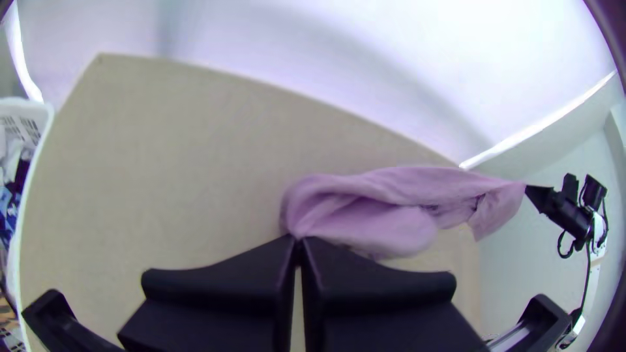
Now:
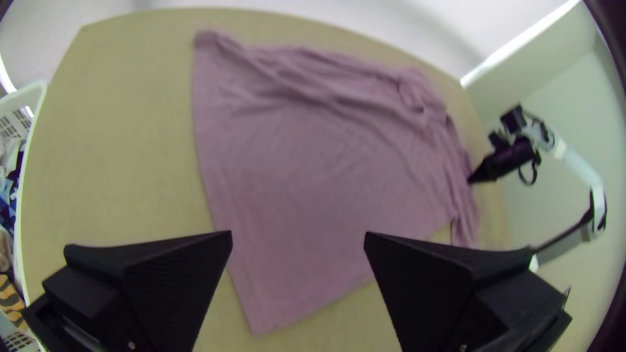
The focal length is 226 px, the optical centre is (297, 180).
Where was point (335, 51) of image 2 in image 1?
[348, 147]
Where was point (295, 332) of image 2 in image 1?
out of view
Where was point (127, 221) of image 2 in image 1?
[128, 301]
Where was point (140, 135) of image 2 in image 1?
[143, 224]
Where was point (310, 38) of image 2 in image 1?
[326, 128]
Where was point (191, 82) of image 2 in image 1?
[198, 173]
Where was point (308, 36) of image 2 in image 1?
[325, 126]
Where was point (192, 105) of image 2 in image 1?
[195, 203]
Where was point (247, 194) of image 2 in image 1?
hidden
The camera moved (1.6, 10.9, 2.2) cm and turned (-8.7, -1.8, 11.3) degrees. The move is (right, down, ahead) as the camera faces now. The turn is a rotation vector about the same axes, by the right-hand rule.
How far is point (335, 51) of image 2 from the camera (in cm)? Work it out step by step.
In image 1: (348, 147)
Lens distortion: too large to triangulate
Estimated depth ≈ 39.4 cm
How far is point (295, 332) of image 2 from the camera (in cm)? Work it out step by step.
In image 1: out of view, so can't triangulate
Estimated depth ≈ 21.8 cm
